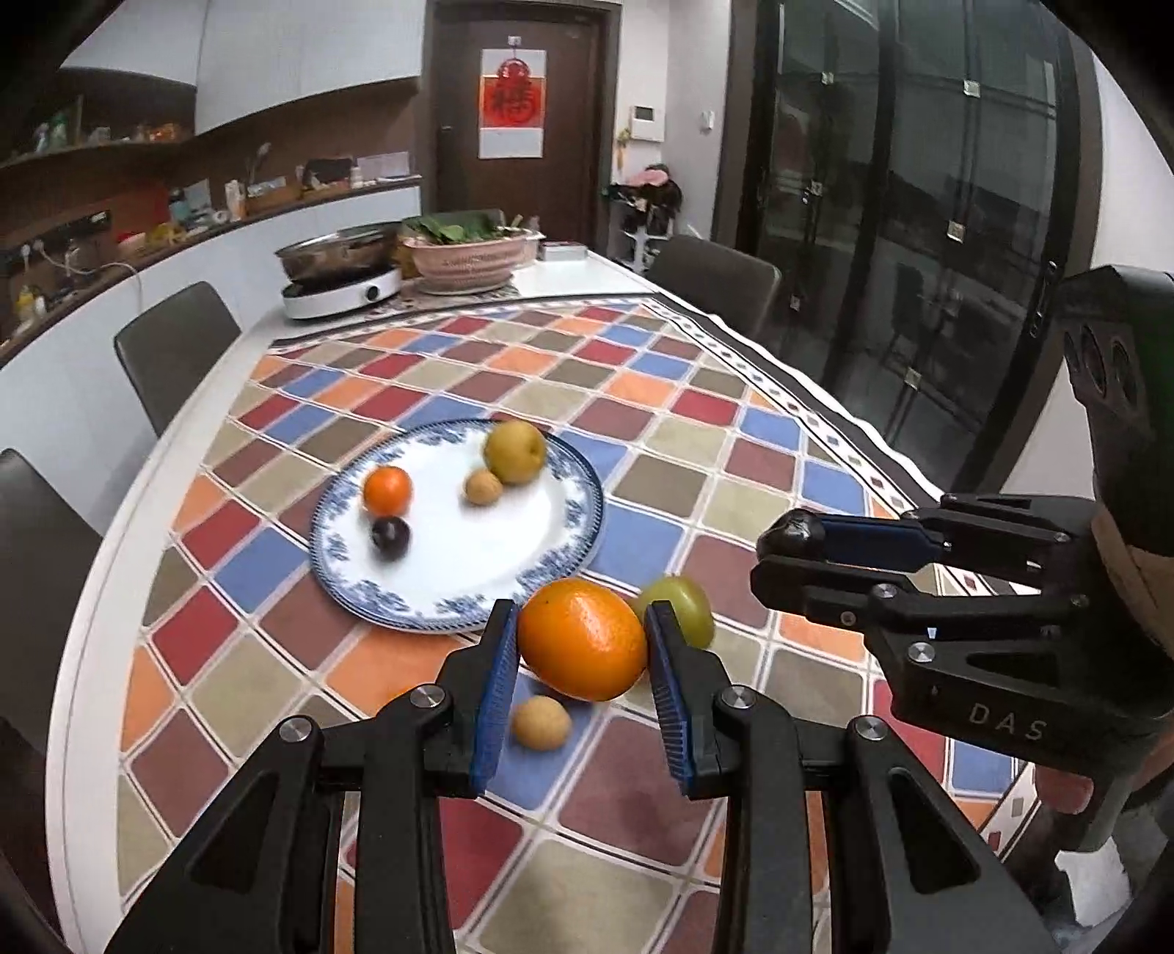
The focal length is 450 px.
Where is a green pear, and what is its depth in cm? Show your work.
Position in the image: (690, 604)
Edge pixels: (642, 589), (714, 623)
Apparent span = √((714 − 642)² + (623 − 589)²) = 80 px
Physical span ≈ 4.2 cm
Distance from the camera = focal length × physical span ÷ apparent span = 450 × 4.2 ÷ 80 = 23.6 cm
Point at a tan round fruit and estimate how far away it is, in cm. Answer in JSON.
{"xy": [540, 723], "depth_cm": 19.2}
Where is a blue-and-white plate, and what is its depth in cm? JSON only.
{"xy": [467, 558], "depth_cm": 29.2}
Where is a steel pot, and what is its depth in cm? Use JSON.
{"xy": [356, 253], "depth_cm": 62.8}
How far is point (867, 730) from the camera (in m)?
0.06
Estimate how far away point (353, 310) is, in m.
0.72
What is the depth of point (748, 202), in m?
1.56
